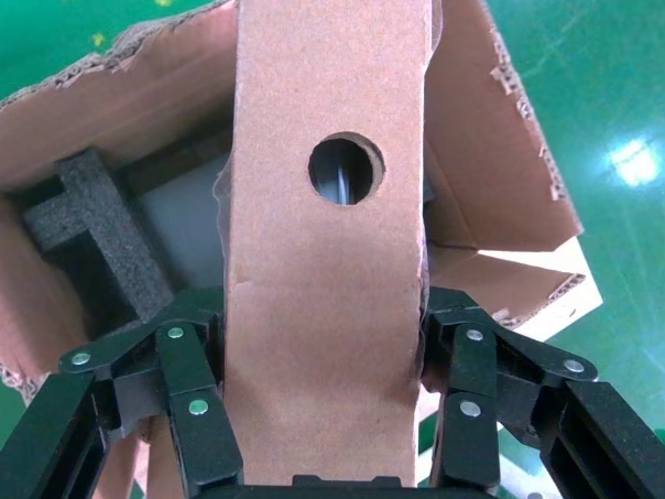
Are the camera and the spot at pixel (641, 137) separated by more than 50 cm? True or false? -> True
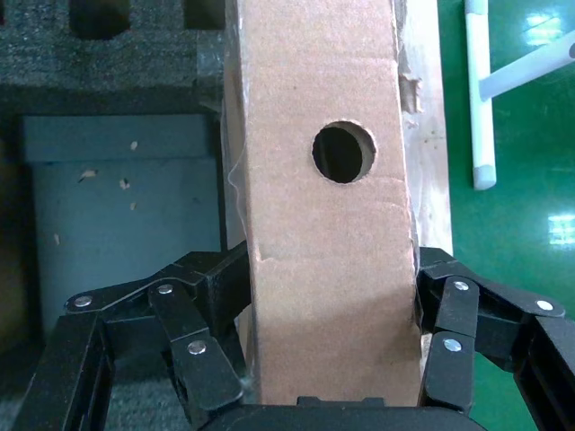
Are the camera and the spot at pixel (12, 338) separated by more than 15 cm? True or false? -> True
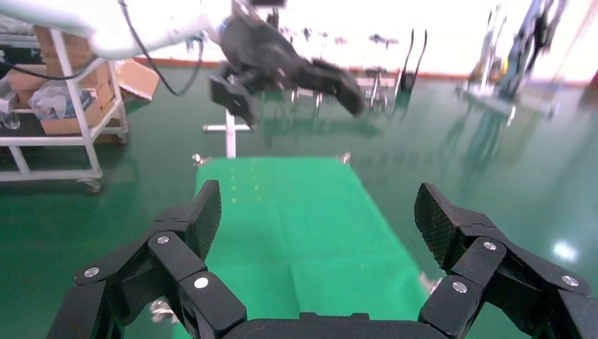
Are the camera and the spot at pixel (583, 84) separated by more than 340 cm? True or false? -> True
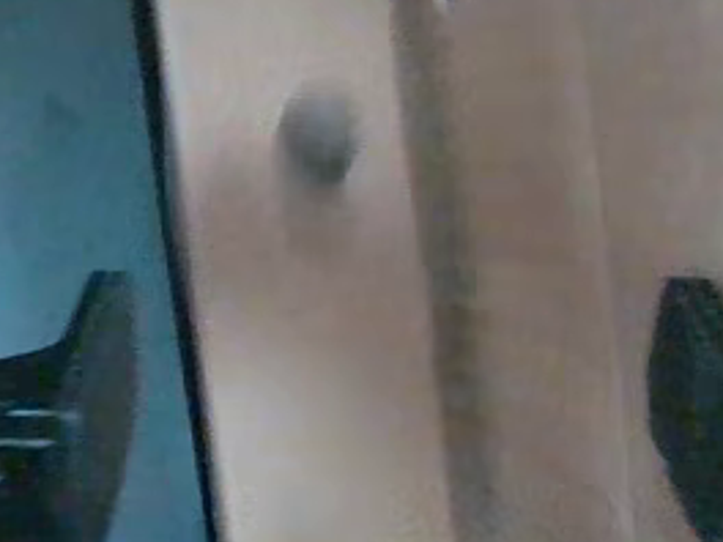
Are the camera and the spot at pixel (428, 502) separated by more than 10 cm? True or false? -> True
